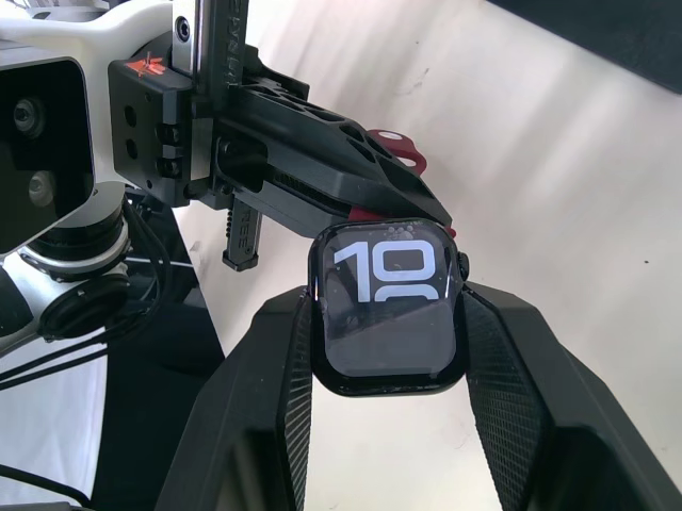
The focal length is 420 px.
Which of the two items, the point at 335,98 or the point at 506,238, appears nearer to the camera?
the point at 506,238

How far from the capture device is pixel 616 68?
0.437 ft

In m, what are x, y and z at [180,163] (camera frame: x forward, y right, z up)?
(0.121, -0.047, 0.027)

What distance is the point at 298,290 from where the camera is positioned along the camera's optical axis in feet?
0.33

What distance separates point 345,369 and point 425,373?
17 mm

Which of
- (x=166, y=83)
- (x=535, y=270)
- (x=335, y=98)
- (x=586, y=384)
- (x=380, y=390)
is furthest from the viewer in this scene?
(x=335, y=98)

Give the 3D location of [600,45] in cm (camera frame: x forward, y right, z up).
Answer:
(13.5, 8.3, 6.8)

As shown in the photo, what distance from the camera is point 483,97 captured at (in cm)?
17.3

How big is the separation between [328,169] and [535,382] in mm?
66

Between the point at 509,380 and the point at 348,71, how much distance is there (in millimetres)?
221

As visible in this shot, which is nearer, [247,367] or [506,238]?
[247,367]

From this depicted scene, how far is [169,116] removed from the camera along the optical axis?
0.11 m

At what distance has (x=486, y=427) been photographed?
8.4 cm

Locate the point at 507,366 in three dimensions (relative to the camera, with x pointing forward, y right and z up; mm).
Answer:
(69, 27, -18)

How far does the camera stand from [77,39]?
106 mm

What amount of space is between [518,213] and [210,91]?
112 mm

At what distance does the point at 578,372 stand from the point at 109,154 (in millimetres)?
127

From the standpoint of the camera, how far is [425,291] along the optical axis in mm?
93

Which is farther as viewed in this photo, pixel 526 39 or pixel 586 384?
pixel 526 39

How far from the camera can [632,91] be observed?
0.425 ft

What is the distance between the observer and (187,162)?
0.12 m

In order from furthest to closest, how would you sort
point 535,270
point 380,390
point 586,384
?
point 535,270, point 380,390, point 586,384

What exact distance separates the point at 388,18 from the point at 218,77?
0.15m
